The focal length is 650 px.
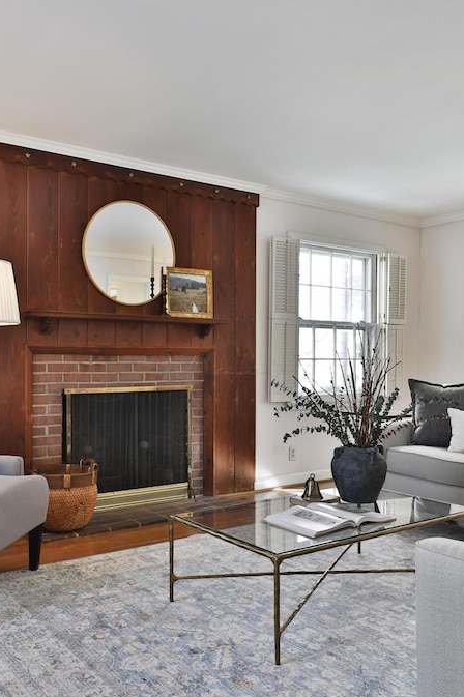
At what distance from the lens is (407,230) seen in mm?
6393

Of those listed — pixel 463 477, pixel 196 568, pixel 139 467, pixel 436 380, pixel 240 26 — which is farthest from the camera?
pixel 436 380

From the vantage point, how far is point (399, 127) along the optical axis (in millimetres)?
3936

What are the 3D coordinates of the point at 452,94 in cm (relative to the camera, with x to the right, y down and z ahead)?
(114, -131, 346)

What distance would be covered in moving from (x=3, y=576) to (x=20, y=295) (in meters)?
1.75

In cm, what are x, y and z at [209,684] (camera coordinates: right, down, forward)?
(-7, 109, 209)

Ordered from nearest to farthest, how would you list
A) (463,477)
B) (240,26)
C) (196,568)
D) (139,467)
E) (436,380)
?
1. (240,26)
2. (196,568)
3. (463,477)
4. (139,467)
5. (436,380)

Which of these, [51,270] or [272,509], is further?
[51,270]

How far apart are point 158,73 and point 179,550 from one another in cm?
246

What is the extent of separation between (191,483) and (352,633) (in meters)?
2.56

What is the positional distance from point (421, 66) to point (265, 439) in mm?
3020

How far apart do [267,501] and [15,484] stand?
1.18 metres

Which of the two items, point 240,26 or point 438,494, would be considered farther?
point 438,494

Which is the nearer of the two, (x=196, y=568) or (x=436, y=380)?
(x=196, y=568)

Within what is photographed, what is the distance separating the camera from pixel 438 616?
1.48 m

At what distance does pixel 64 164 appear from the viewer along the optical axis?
4.22m

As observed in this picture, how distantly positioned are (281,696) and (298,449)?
11.4ft

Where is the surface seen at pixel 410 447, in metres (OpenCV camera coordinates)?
(1.18, 0.66, 4.36)

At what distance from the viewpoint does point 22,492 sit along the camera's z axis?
293 cm

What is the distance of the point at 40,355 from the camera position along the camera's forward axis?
4.18m

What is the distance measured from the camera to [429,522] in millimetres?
2788

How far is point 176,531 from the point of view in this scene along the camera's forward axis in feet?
12.9

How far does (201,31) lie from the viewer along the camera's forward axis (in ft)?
9.01
